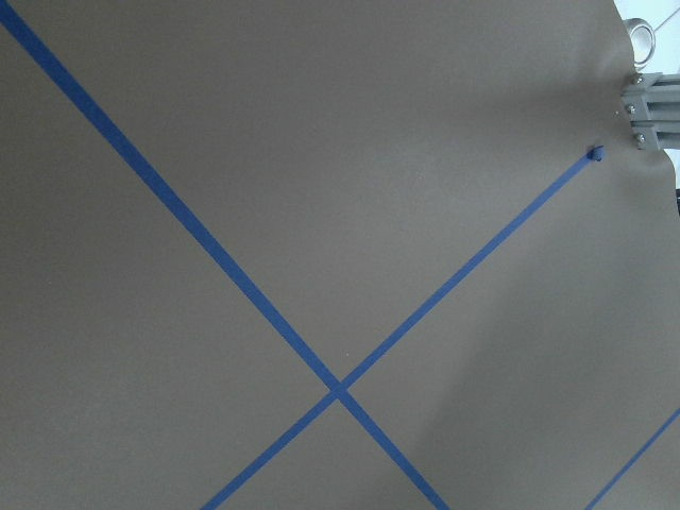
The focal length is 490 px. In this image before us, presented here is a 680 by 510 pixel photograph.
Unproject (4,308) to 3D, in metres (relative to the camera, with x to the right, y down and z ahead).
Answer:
(-0.206, 0.031, 0.302)

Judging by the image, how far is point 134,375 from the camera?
0.344 m

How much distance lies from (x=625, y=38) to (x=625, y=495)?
0.552 metres

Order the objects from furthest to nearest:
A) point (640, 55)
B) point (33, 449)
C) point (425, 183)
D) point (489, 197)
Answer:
point (640, 55), point (489, 197), point (425, 183), point (33, 449)

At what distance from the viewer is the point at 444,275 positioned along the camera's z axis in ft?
1.417

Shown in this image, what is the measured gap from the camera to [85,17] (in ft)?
0.929

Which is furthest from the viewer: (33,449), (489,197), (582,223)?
(582,223)

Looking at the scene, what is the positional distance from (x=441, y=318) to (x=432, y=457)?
0.473 ft

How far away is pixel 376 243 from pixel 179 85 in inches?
7.24

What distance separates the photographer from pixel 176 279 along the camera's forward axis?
0.340 metres

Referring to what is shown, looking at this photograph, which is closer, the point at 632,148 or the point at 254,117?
the point at 254,117

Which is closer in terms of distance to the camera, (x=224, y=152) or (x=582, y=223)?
(x=224, y=152)

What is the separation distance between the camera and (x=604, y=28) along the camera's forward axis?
436 millimetres

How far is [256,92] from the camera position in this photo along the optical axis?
13.06 inches

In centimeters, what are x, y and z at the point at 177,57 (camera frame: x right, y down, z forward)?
(-10.1, -12.5, 30.8)

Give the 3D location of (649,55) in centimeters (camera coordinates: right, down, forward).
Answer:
(34.2, -22.4, 54.4)

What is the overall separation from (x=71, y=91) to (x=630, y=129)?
47.6 cm

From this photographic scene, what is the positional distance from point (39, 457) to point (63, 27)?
10.81 inches

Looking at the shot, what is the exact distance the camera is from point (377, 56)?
0.360 meters

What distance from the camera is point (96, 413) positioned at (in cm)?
34.0

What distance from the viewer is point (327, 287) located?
38.8 cm

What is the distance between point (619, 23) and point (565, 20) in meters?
0.065

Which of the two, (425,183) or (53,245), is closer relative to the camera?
(53,245)
